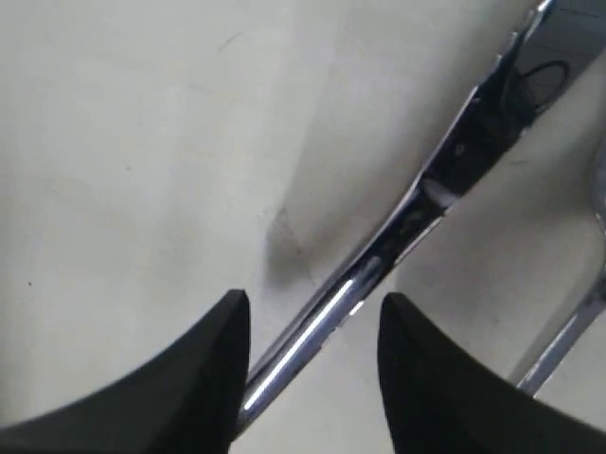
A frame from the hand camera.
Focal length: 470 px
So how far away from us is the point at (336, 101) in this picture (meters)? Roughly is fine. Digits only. 0.11
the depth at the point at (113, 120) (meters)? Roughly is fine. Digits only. 0.13
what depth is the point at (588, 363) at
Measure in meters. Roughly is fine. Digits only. 0.12
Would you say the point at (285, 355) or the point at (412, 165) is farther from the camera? point at (285, 355)
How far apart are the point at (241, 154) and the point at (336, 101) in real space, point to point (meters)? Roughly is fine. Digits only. 0.03
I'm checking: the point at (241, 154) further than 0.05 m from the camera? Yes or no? yes
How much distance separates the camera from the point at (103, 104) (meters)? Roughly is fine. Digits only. 0.13
